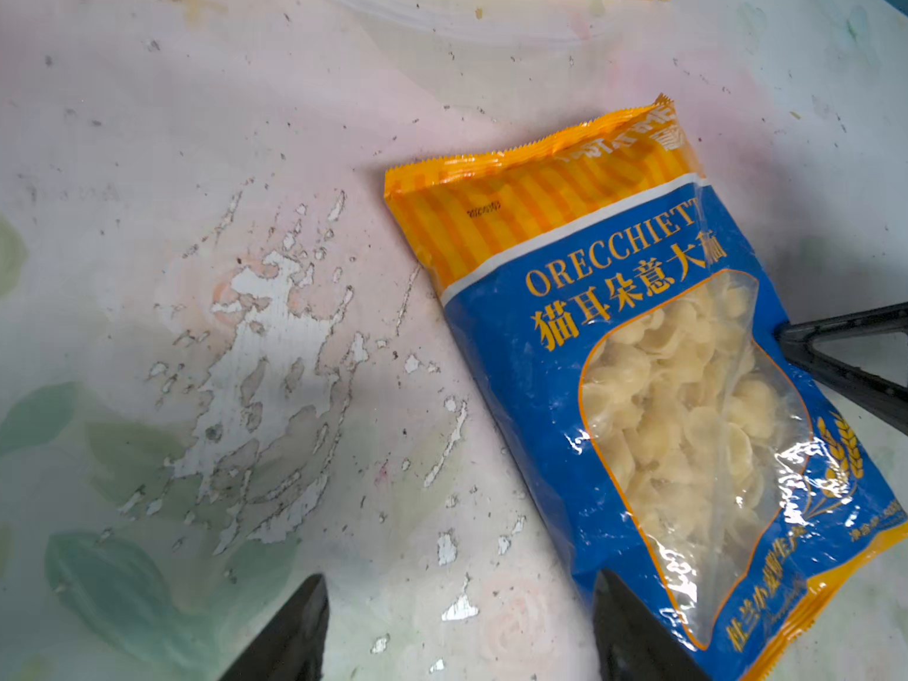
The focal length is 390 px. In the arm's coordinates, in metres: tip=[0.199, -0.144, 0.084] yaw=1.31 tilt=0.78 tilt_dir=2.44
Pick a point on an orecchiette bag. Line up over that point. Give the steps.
Orecchiette bag: pixel (705, 483)
Spot straight below the gripper: (380, 533)
Offset right in the image ≈ 0.134 m
Offset up in the image ≈ 0.017 m
Image right, in the arm's axes = (cos(yaw), sin(yaw)) = (cos(1.31), sin(1.31)) = (0.258, 0.966)
Image up, in the arm's axes = (-sin(yaw), cos(yaw)) = (-0.966, 0.258)
Move = offset right × image right + offset up × image up = 0.134 × (0.258, 0.966) + 0.017 × (-0.966, 0.258) = (0.018, 0.134) m
Goal = tip + move = (0.199, -0.144) + (0.018, 0.134) = (0.217, -0.010) m
Length of the move = √(0.018² + 0.134²) = 0.135 m
Lined up to begin with (within 0.02 m)? 0.135 ≥ 0.02, so no
